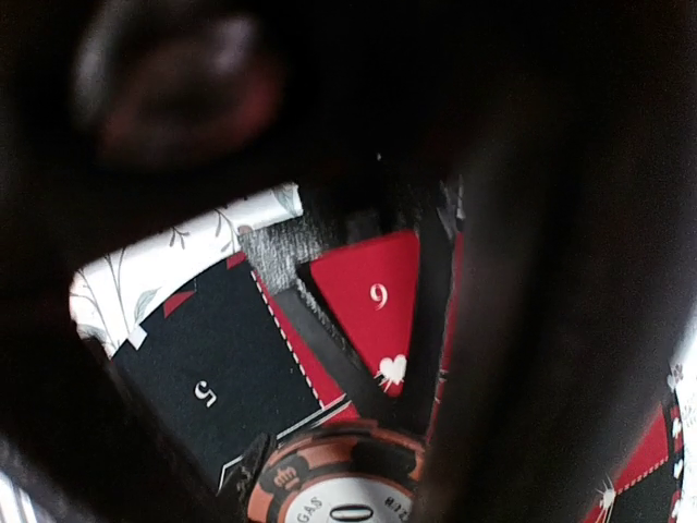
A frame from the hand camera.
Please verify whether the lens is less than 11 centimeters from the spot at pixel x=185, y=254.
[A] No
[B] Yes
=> [A]
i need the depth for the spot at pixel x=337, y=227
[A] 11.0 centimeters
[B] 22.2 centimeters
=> [A]
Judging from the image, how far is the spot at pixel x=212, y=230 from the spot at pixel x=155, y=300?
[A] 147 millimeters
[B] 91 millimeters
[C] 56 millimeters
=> [C]
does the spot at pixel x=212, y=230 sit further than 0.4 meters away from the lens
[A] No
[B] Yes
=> [A]
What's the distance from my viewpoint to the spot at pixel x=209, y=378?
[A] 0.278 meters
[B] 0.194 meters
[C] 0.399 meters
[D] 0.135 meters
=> [B]
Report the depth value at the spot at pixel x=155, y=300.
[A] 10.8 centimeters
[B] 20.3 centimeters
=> [B]
